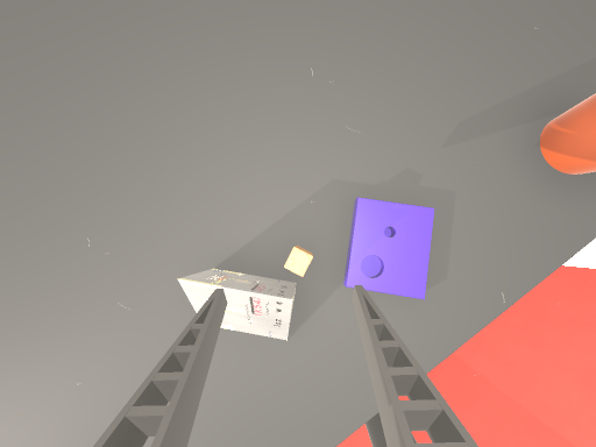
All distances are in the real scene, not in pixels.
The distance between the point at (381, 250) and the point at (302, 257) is 0.08 m.
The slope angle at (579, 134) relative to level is 83 deg.
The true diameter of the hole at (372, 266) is 0.02 m.
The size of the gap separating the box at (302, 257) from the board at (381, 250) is 0.03 m.
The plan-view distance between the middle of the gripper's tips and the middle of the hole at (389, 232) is 0.09 m.
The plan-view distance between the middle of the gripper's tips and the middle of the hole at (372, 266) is 0.07 m.
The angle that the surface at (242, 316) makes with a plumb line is 41 deg.
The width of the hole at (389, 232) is 0.01 m.
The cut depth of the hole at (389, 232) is 0.01 m.
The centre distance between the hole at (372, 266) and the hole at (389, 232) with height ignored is 0.03 m.
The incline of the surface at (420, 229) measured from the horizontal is 0 deg.
